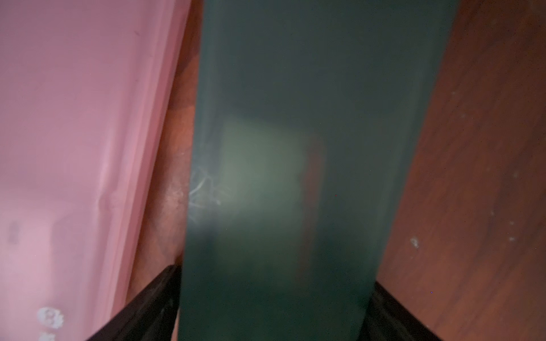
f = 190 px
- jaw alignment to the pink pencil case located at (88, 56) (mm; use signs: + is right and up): -69, 91
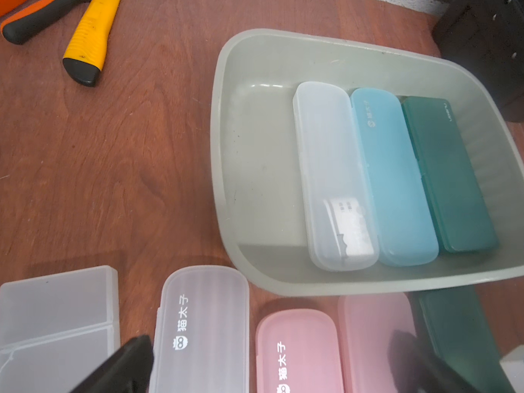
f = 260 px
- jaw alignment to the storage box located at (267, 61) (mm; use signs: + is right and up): -8, 84
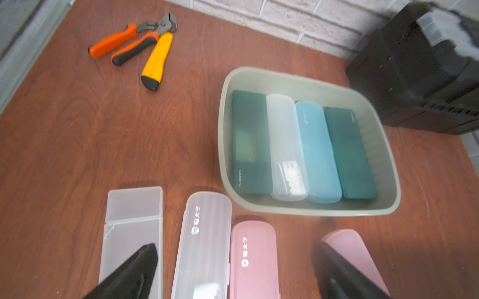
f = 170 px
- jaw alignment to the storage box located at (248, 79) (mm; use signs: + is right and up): 25, 59
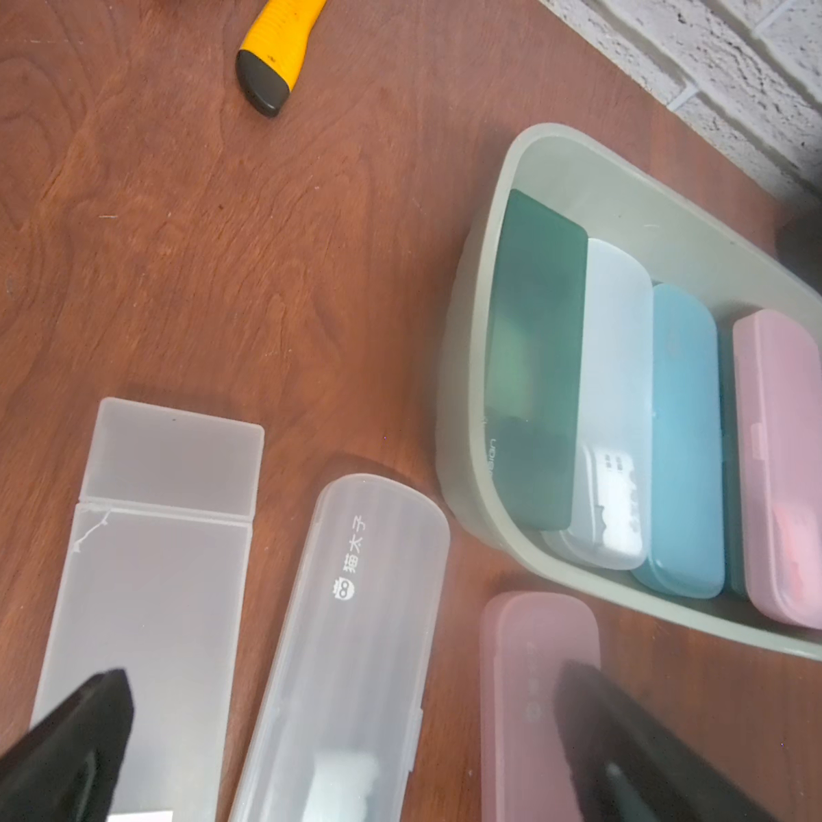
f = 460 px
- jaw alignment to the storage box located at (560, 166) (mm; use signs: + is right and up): 138, 91
